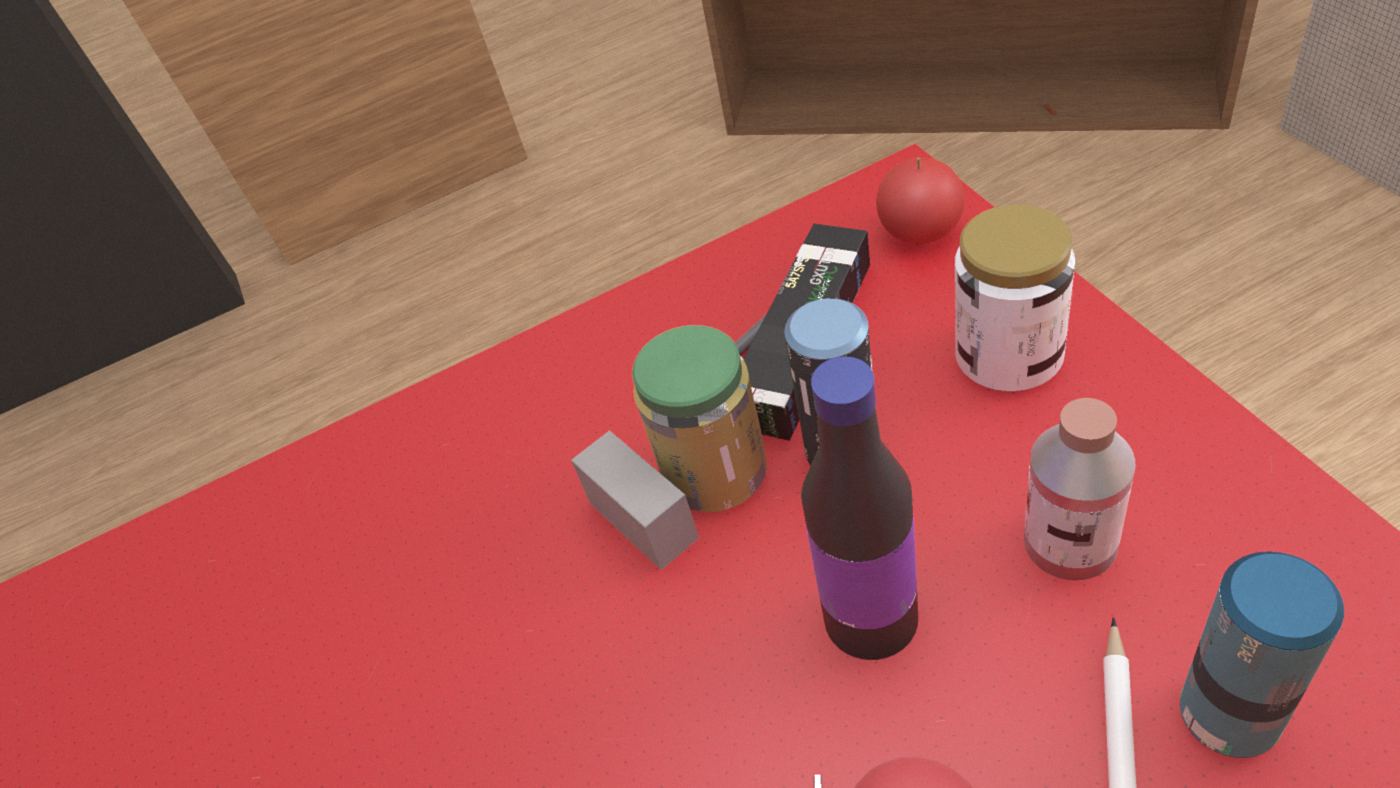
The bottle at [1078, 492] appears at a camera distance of 61 centimeters.
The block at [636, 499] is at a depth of 71 centimeters.
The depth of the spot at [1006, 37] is 200 centimeters.
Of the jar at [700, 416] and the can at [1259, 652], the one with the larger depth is the jar.
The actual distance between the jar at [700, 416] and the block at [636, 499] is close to 8 centimeters.
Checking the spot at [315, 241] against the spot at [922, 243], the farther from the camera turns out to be the spot at [315, 241].
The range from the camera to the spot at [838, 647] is 67 centimeters.
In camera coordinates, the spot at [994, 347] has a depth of 74 centimeters.
